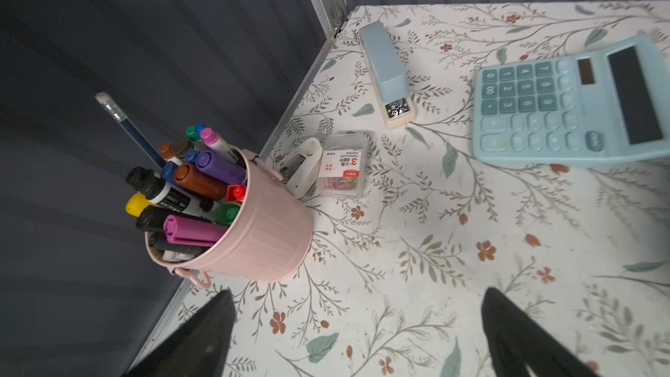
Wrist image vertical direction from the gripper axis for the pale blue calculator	Up.
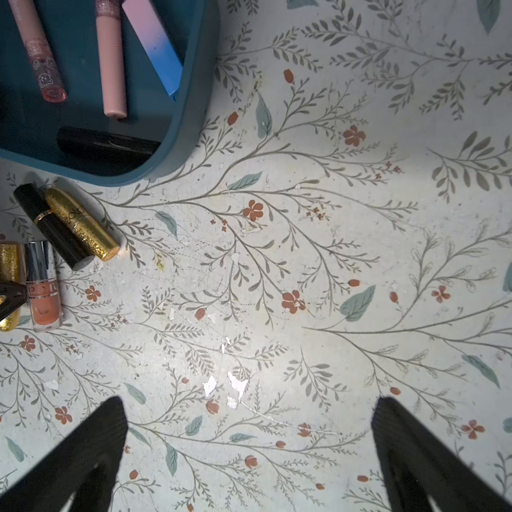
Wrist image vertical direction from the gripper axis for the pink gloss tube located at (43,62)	Up.
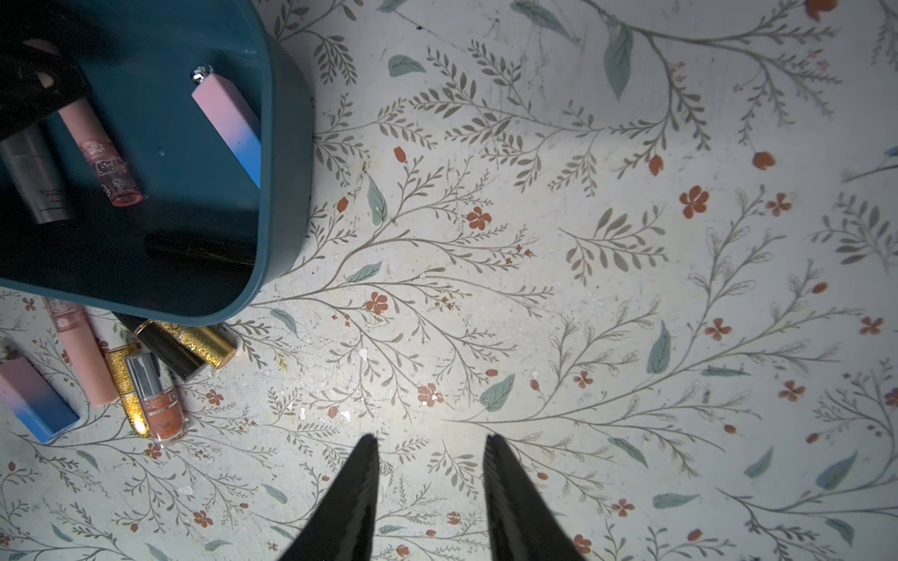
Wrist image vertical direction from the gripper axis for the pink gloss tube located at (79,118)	Up.
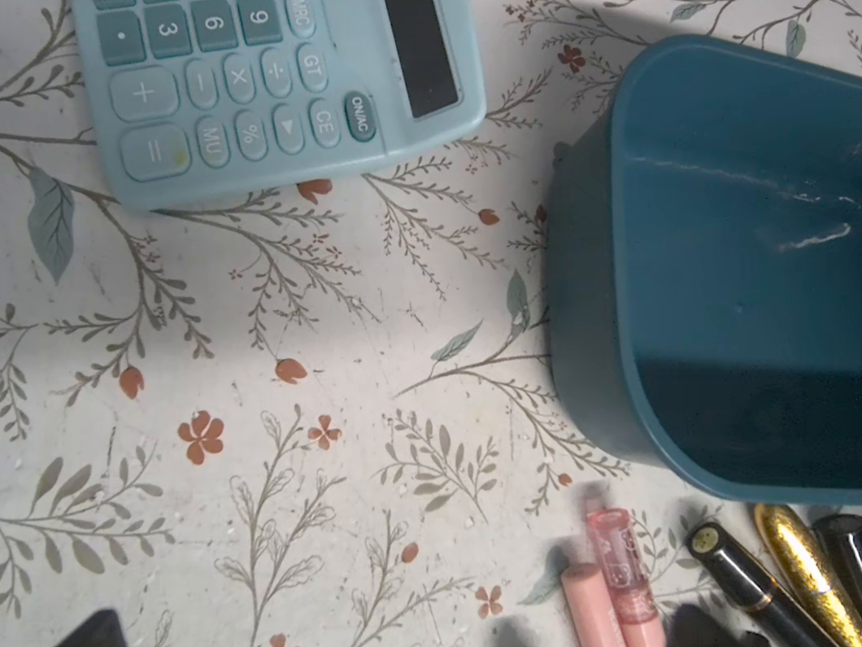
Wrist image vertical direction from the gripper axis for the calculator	Up.
